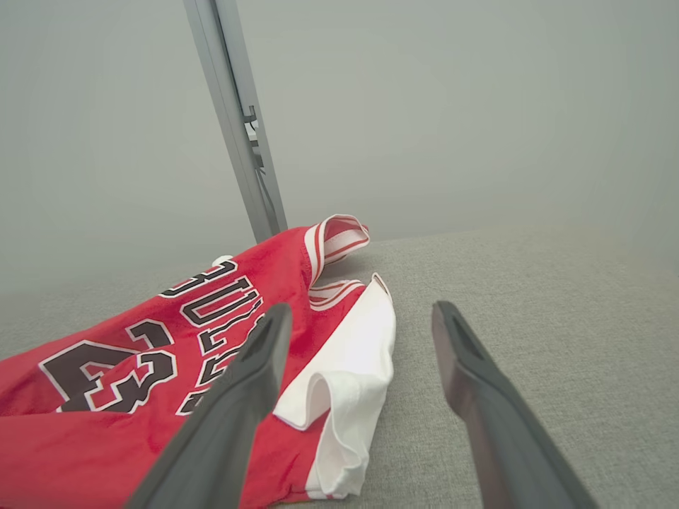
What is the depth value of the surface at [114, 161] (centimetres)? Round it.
63 centimetres.
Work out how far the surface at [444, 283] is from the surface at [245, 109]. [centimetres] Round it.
46 centimetres.
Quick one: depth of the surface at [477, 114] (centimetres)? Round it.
57 centimetres.
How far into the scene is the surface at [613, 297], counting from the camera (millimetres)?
273 millimetres.
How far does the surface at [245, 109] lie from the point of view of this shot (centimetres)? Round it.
59 centimetres.
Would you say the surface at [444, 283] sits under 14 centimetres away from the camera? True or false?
False.
